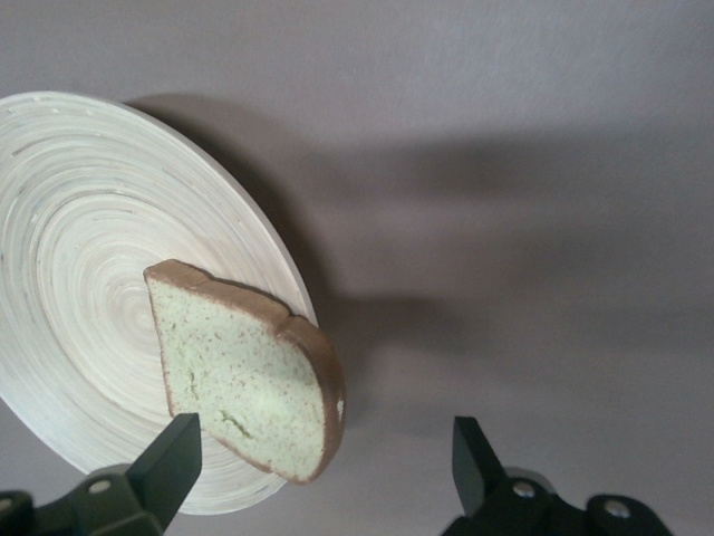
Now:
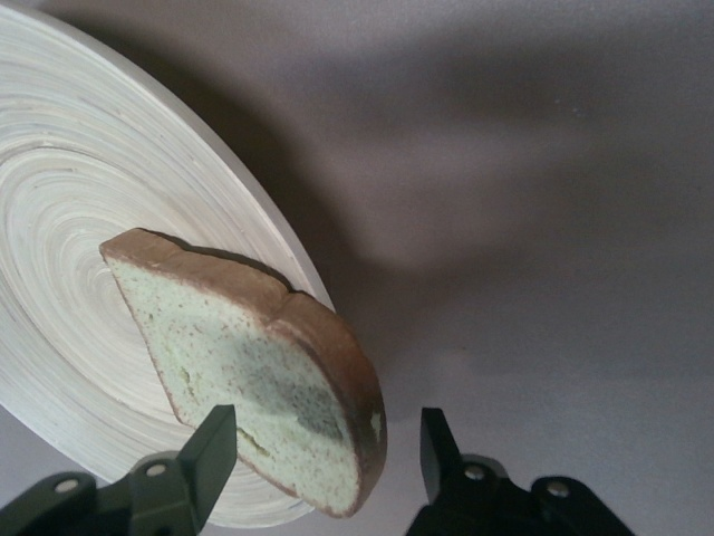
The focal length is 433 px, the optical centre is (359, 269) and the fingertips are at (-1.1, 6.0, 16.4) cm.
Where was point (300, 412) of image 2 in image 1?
[288, 398]
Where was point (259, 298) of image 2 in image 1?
[272, 316]
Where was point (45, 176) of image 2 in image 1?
[106, 213]
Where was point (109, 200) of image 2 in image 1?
[155, 237]
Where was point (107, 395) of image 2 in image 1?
[102, 395]
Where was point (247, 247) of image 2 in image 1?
[261, 282]
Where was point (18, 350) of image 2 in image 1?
[29, 348]
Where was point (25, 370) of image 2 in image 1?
[30, 366]
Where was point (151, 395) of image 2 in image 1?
[143, 397]
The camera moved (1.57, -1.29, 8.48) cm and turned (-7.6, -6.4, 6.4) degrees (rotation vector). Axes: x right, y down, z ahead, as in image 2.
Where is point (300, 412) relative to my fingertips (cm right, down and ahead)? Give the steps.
Same point in image 1: (288, 398)
Lens distortion: small
Corrected for the turn = (288, 398) rotated by (7.6, 6.4, -6.4) degrees = (349, 341)
Disparity in y = 341 - 412 = -71 px
Pixels from centre = 341 - 269 = 72 px
Depth = (focal length × move down - pixels from centre × move ahead) / disparity = (433 × (-1.29) - 72 × 8.48) / (-71) = (-558.57 - 610.56) / (-71) = -1169.13 / (-71) = 16.5 cm
Right of the camera = (x - centre x) × depth / focal length = (300 - 359) × 16.5 / 433 = -2.2 cm
Down from the camera = (y - centre y) × depth / focal length = (412 - 269) × 16.5 / 433 = 5.4 cm
From the fingertips = (right, down, depth) - fingertips = (-2.2, 5.4, 16.5) - (-1.1, 6.0, 16.4) = (-1.1, -0.6, 0.1) cm
Between the fingers? yes
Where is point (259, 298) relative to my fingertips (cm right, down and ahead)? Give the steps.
Same point in image 1: (272, 316)
Lens distortion: small
Corrected for the turn = (272, 316) rotated by (7.6, 6.4, -6.4) degrees = (324, 265)
Disparity in x = 324 - 259 = 65 px
Pixels from centre = 324 - 359 = -35 px
Depth = (focal length × move right - pixels from centre × move ahead) / disparity = (433 × 1.57 - (-35) × 8.48) / 65 = (679.81 - (-296.8)) / 65 = 976.61 / 65 = 15.0 cm
Right of the camera = (x - centre x) × depth / focal length = (259 - 359) × 15.0 / 433 = -3.5 cm
Down from the camera = (y - centre y) × depth / focal length = (298 - 269) × 15.0 / 433 = 1.0 cm
From the fingertips = (right, down, depth) - fingertips = (-3.5, 1.0, 15.0) - (-1.1, 6.0, 16.4) = (-2.4, -5.0, -1.4) cm
Between the fingers? no
